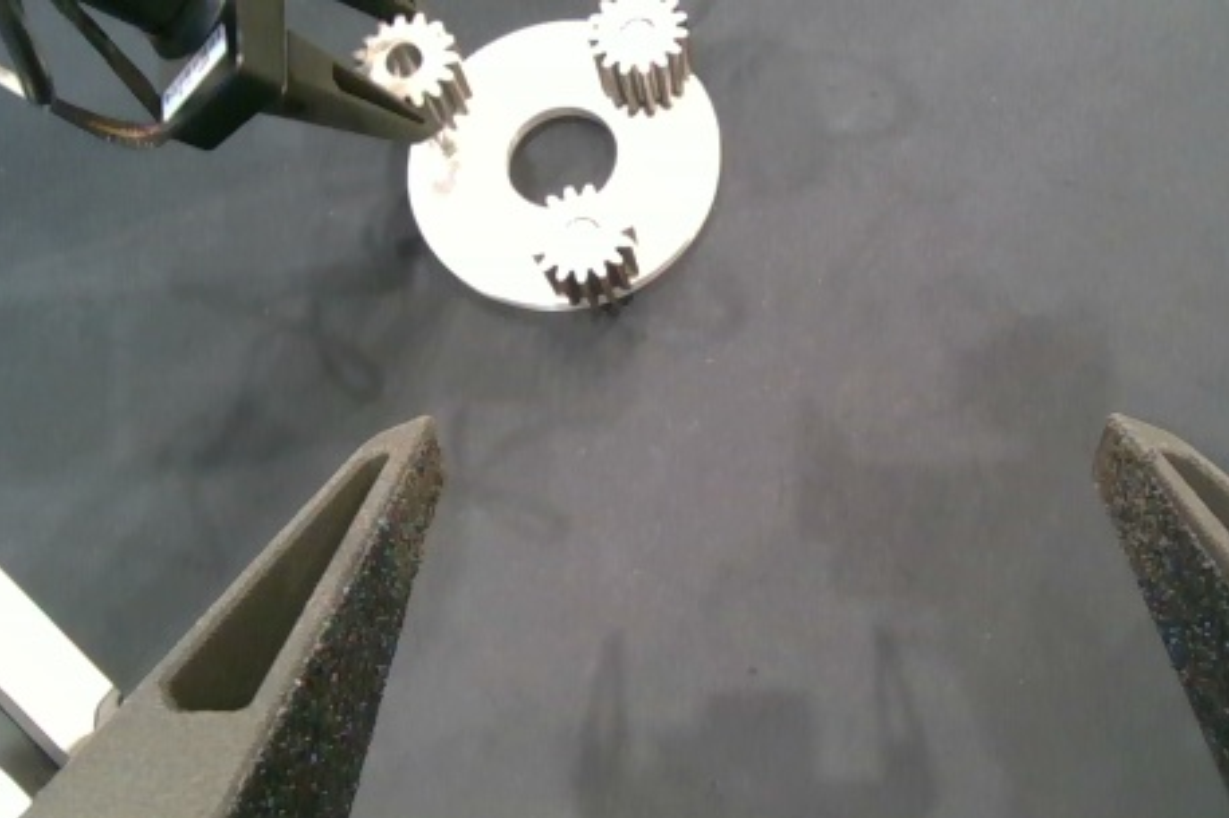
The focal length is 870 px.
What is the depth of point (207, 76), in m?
0.26
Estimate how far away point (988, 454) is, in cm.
33.8
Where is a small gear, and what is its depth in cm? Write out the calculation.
Pixel: (642, 71)
Edge pixels: (597, 60), (688, 52)
Apparent span = sqrt((688 - 597)**2 + (60 - 52)**2) = 91 px
True span ~ 3.7 cm
Distance from the camera = focal length * true span / apparent span = 870 * 3.7 / 91 = 35.4 cm
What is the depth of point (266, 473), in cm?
36.5
